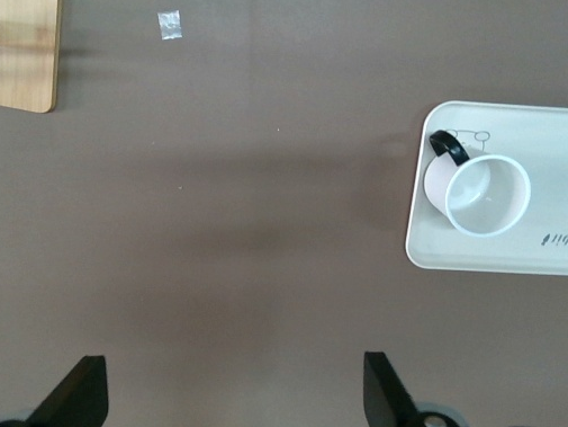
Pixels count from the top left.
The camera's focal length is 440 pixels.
By my estimate, the small scrap seen at 170,26 is 19.3 inches from the camera.
Seen from the camera, the surface at 275,139 lies at a depth of 21.2 inches.
Of the surface at 420,206 and the surface at 71,375, the more distant from the viewpoint is the surface at 420,206.
The camera is separated from the surface at 235,246 by 22.7 inches.
The camera sees the surface at 542,183 at a depth of 22.6 inches.
From the small scrap seen at 170,26 to the surface at 275,139 it is 7.0 inches.
